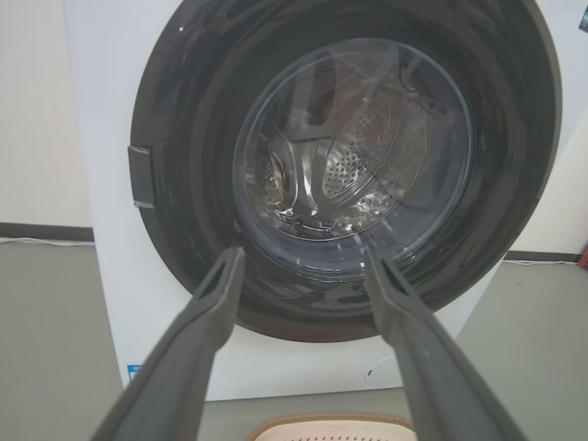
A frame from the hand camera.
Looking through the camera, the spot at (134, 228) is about 0.356 metres away.
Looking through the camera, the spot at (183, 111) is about 0.282 metres away.
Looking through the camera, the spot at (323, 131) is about 0.352 metres away.
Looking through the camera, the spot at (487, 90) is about 0.307 metres away.
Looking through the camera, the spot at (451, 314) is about 0.501 metres away.
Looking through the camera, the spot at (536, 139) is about 0.324 metres away.
